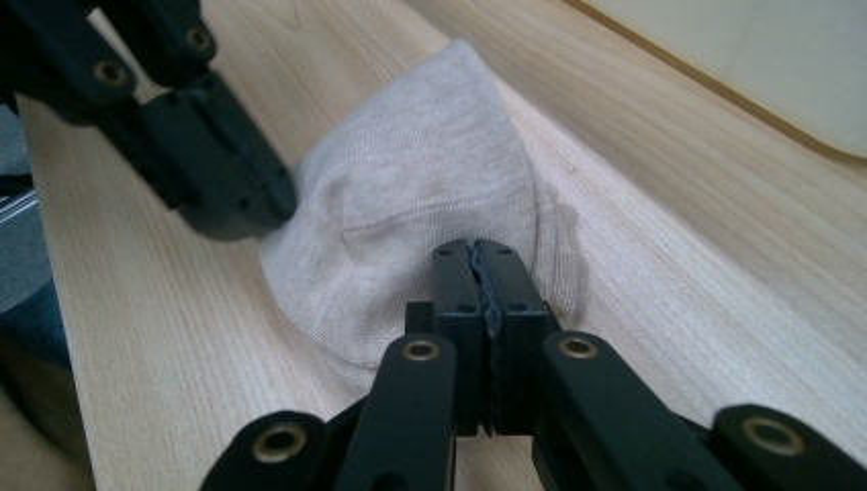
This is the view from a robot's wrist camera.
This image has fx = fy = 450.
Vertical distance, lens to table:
116 millimetres
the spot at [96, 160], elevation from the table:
0 millimetres
